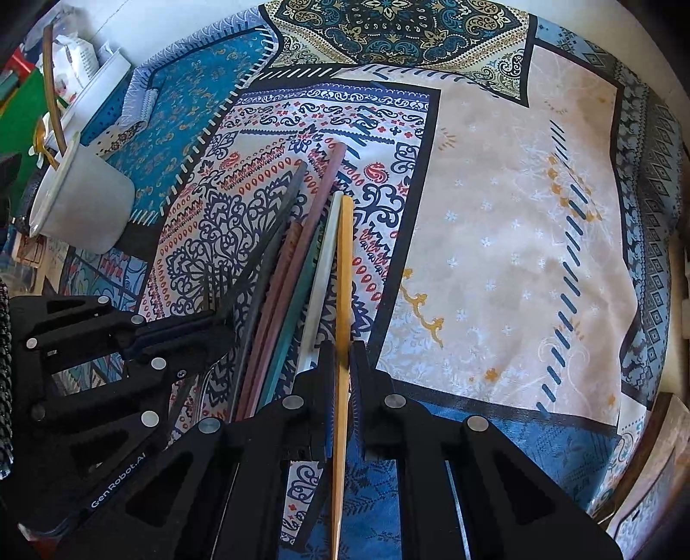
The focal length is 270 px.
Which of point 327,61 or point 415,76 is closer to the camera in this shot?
point 415,76

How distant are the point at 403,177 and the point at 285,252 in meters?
0.077

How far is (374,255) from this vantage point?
132 mm

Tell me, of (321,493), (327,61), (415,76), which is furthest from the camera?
(327,61)

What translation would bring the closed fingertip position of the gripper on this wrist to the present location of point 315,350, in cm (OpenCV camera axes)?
(-1.2, -0.3, 0.1)

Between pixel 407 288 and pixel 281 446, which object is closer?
pixel 281 446

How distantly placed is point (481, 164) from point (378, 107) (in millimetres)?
80

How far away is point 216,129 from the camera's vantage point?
0.181m

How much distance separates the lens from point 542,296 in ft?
0.364

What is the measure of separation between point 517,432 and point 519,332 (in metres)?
0.055

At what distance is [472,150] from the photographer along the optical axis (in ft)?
0.433

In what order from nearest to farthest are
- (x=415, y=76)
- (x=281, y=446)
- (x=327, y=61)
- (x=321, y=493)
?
(x=281, y=446), (x=321, y=493), (x=415, y=76), (x=327, y=61)

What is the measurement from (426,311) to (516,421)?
8.0cm

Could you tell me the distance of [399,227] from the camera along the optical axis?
0.131m

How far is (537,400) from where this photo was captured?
10.1 centimetres

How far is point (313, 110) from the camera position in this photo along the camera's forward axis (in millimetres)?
164

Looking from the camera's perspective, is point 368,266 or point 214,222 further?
point 214,222

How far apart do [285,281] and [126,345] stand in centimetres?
8.8

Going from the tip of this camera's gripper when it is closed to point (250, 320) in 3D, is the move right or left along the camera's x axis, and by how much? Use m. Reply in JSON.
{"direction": "left", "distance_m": 0.048}

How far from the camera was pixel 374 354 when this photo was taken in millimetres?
124

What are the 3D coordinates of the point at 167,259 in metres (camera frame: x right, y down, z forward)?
(-0.123, -0.018, 0.163)

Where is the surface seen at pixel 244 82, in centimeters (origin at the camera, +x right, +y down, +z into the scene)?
(-9.0, -19.5, 19.0)

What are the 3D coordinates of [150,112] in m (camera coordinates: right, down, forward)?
(-0.235, -0.217, 0.218)

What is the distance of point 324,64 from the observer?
0.578ft

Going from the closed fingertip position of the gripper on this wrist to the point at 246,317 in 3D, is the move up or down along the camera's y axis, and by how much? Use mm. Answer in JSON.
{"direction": "up", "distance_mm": 19}

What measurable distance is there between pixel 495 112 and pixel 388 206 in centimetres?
11.7

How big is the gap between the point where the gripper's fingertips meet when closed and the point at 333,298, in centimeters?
3.0
